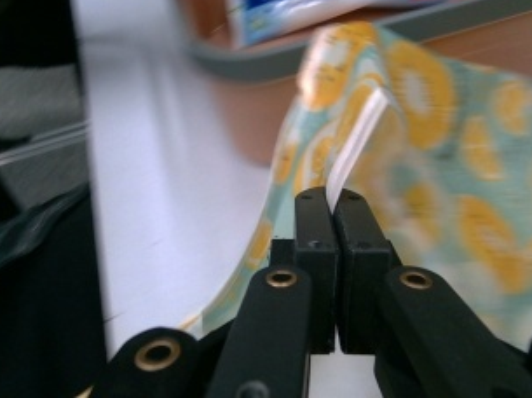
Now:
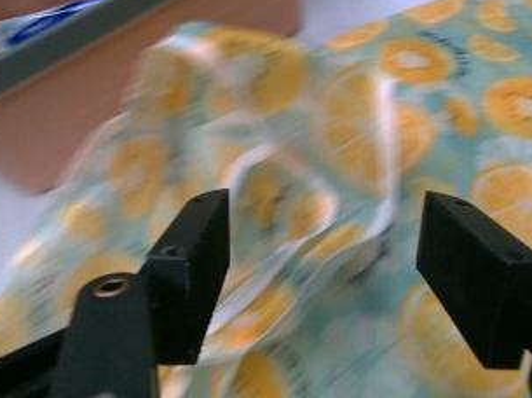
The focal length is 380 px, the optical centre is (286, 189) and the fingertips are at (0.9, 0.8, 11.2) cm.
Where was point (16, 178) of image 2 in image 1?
[245, 149]
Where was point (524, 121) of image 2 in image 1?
out of view
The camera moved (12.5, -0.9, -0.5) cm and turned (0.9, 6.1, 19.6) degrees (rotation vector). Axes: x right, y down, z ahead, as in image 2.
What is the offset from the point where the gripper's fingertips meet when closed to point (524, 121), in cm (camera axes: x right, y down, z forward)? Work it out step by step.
In image 1: out of view, so can't triangulate
Depth by eye ~ 18.6 cm
Right of the camera ~ 11.8 cm
Down from the camera ~ -3.4 cm
From the fingertips = (right, down, depth) - fingertips = (11.8, -3.4, 18.6) - (0.9, 0.8, 11.2) = (10.9, -4.2, 7.4) cm
Between the fingers? no
